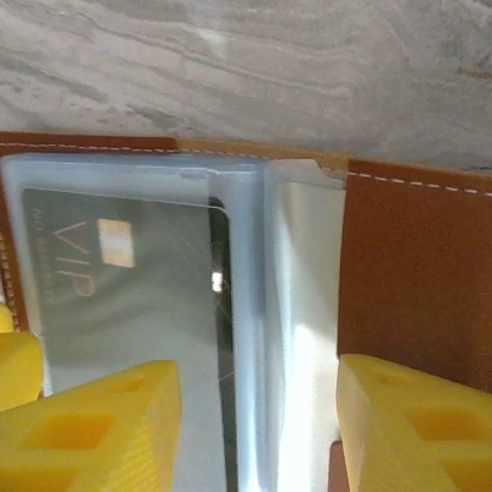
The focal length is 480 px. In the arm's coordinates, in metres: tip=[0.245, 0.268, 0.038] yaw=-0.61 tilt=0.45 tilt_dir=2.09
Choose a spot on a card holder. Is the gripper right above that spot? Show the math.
Card holder: at (473, 272)
Going straight down, the gripper lands at: (281, 347)
Offset right in the picture ≈ 0.036 m
Offset up in the picture ≈ 0.023 m
Picture right, in the arm's axes = (cos(yaw), sin(yaw)) = (cos(-0.61), sin(-0.61)) = (0.820, -0.573)
Picture up, in the arm's axes = (-sin(yaw), cos(yaw)) = (0.573, 0.820)
Move = offset right * picture right + offset up * picture up = 0.036 * (0.820, -0.573) + 0.023 * (0.573, 0.820) = (0.043, -0.002) m
Goal = tip + move = (0.245, 0.268) + (0.043, -0.002) = (0.288, 0.266) m
Distance to move = sqrt(0.043^2 + (-0.002)^2) = 0.043 m
Lined up (within 0.02 m)? 0.043 >= 0.02, so no
